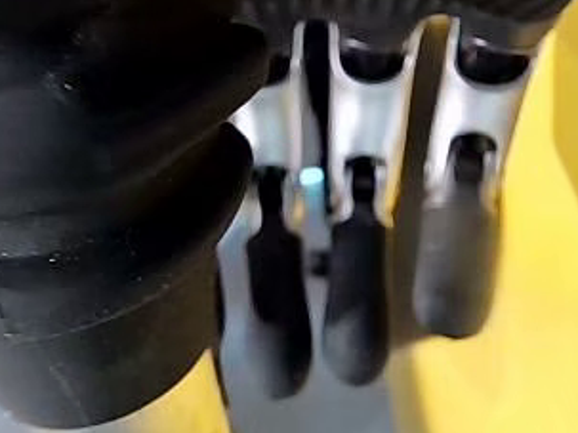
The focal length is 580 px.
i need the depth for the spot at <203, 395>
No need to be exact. Roughly 9 centimetres
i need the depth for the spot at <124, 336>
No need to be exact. Roughly 8 centimetres
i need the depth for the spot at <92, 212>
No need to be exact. Roughly 6 centimetres
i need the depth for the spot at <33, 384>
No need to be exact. Roughly 8 centimetres
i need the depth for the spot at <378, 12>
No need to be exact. Roughly 10 centimetres
